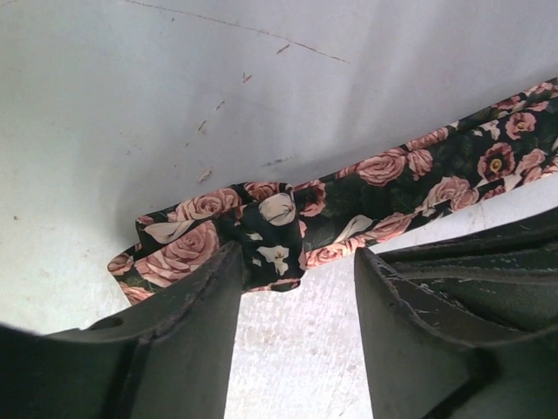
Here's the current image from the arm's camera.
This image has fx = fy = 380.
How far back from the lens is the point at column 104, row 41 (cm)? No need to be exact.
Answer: 14 cm.
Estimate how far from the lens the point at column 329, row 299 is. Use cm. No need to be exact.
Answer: 20 cm.
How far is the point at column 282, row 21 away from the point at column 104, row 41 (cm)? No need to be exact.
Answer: 7 cm.
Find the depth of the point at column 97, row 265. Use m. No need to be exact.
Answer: 0.16 m.
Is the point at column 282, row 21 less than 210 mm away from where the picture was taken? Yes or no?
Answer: Yes.
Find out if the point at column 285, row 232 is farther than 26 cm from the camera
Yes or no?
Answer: No.
